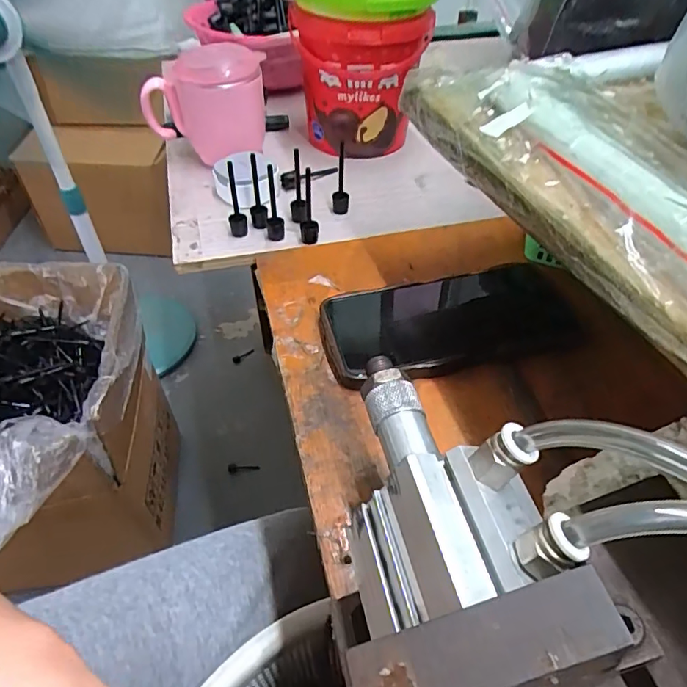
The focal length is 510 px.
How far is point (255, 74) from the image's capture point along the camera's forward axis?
45.4 centimetres

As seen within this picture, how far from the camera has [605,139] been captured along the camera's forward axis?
8.75 inches

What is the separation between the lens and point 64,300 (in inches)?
33.42

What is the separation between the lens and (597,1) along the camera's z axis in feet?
1.17

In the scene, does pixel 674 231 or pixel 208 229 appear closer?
pixel 674 231

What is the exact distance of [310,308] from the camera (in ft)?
1.21

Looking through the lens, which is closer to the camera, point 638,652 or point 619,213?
point 638,652

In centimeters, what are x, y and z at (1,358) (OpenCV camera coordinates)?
(-53.1, 2.3, 79.2)

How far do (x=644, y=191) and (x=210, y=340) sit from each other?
121.4 cm

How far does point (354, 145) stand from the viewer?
511 millimetres

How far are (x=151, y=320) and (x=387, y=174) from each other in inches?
38.48

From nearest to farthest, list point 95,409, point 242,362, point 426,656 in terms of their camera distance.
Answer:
point 426,656 < point 95,409 < point 242,362

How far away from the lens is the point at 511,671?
125 mm

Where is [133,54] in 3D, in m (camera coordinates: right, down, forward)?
(-0.469, -0.644, 1.140)

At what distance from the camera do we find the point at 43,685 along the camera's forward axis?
0.572ft

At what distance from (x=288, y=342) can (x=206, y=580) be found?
0.20 m

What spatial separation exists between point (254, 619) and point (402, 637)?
11.71 inches

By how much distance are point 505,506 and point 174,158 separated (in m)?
0.49

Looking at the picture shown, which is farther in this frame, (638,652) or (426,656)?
(638,652)

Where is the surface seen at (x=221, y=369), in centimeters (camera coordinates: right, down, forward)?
(-30.1, 6.4, 125.7)

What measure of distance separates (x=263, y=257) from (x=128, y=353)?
384mm

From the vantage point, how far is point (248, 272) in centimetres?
129.9

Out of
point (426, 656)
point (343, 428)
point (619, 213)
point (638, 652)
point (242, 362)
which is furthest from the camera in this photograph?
point (242, 362)
